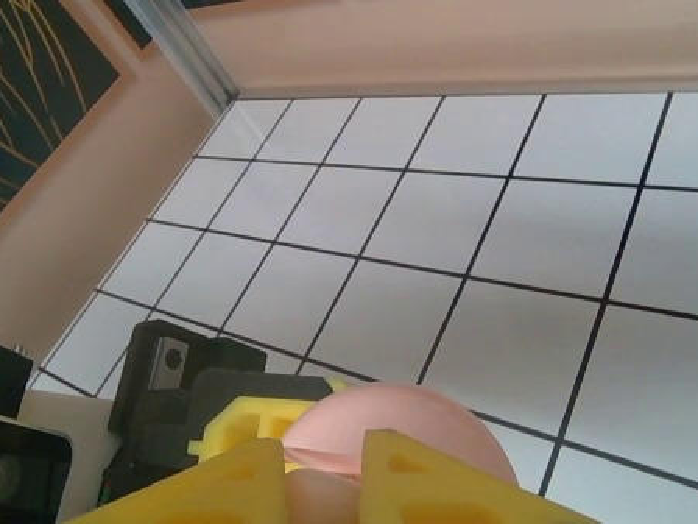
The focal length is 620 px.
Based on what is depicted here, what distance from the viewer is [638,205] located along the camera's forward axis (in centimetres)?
45.1

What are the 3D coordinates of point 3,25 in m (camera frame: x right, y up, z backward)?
(-0.360, 0.246, -0.608)

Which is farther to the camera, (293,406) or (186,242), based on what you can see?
(186,242)

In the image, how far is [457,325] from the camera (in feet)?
1.487

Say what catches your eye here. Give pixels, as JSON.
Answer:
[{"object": "case lid", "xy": [412, 428]}]

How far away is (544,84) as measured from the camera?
1.849 ft

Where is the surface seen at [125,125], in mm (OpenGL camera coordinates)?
(-276, 168, -738)

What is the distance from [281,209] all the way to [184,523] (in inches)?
21.73

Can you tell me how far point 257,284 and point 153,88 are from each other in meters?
0.354

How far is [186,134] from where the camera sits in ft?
2.662

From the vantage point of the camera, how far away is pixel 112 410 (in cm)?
17.5

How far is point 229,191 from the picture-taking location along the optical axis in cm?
67.3

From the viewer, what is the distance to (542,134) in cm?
52.7

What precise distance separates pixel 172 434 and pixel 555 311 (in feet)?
1.077

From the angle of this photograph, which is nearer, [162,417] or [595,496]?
[162,417]

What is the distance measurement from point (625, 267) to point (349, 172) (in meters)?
0.273

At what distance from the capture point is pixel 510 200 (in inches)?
19.71

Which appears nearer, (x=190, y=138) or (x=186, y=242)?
(x=186, y=242)
